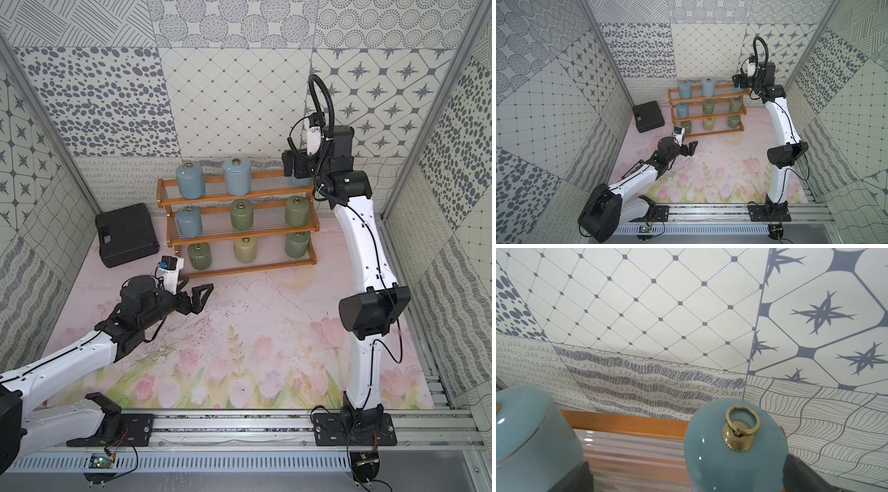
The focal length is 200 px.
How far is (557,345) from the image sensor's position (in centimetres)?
41.6

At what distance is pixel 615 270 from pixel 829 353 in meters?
0.303

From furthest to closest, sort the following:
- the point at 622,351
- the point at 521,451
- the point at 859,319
the point at 622,351 → the point at 859,319 → the point at 521,451

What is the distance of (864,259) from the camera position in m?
0.186

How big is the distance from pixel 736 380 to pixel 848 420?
0.631 ft

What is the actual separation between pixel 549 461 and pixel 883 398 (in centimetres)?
41.6

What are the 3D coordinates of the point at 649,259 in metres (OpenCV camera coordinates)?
(-0.053, -0.128, 0.237)

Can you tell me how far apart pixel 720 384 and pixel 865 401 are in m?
0.214

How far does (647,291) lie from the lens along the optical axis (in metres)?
0.269

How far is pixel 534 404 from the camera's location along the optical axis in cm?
16.8

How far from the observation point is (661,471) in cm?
34.3

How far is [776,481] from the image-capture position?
131 millimetres

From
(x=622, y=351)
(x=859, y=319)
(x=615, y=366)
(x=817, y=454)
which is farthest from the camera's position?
(x=817, y=454)

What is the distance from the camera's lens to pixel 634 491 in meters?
0.328

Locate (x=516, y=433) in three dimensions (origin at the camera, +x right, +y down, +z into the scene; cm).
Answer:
(-13.3, 4.5, 15.0)

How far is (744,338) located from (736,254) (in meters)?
0.105

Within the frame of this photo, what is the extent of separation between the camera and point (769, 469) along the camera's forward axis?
0.131 m

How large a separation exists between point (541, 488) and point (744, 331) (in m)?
0.272

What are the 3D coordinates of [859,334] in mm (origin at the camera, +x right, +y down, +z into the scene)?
(196, -40, 237)

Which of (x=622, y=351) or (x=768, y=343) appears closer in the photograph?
(x=768, y=343)

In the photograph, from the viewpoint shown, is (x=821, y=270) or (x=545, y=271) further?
(x=545, y=271)

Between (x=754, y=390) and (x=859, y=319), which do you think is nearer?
(x=859, y=319)

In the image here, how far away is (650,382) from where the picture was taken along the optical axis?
418mm
